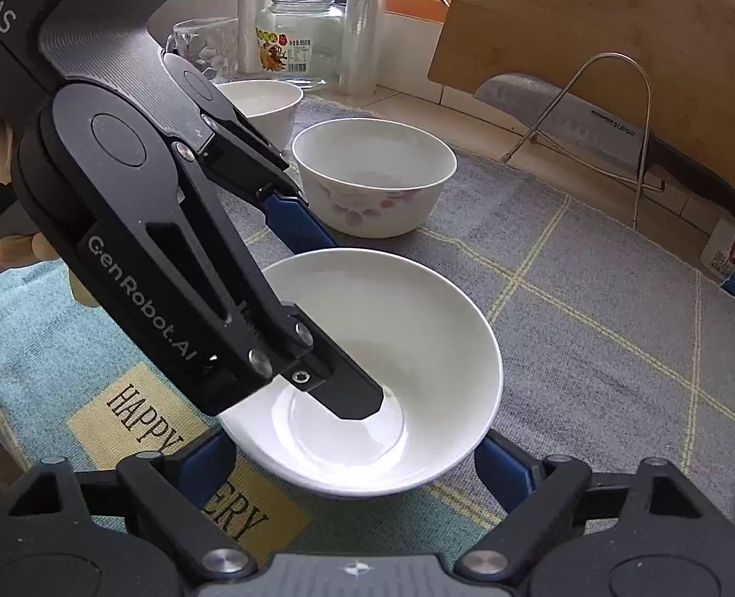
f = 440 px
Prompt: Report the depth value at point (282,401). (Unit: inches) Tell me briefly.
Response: Looking through the camera, point (282,401) is about 5.9 in away.

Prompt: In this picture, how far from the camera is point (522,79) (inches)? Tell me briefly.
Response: Point (522,79) has a depth from the camera of 15.1 in.

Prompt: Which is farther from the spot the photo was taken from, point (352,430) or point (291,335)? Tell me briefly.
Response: Out of point (352,430) and point (291,335), the one further from the camera is point (352,430).

